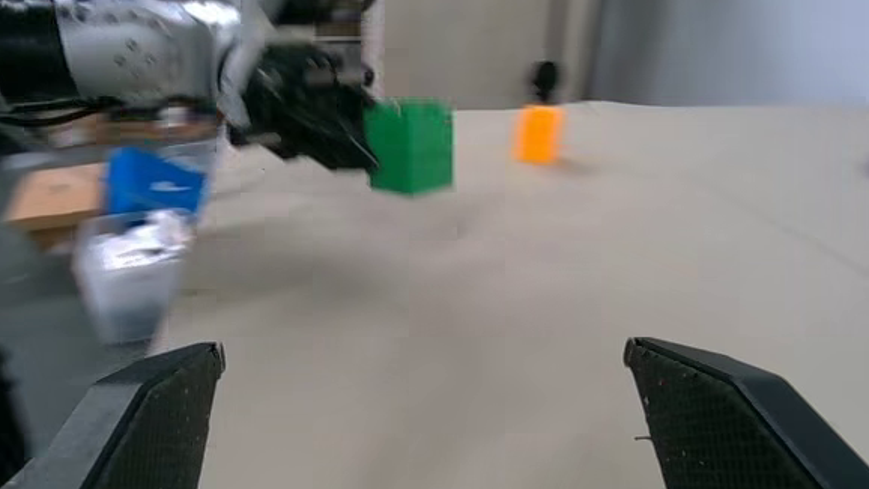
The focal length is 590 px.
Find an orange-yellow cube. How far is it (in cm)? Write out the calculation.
Position in the image: (540, 121)
Opposite edges: (536, 163), (542, 105)
Size in the image = sqrt((542 - 536)^2 + (163 - 105)^2) = 58 px
True size ≈ 4.9 cm
Distance = focal length * true size / size in the image = 590 * 4.9 / 58 = 49.8 cm
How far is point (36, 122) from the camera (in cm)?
35.5
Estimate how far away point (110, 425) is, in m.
0.068
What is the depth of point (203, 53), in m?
0.346
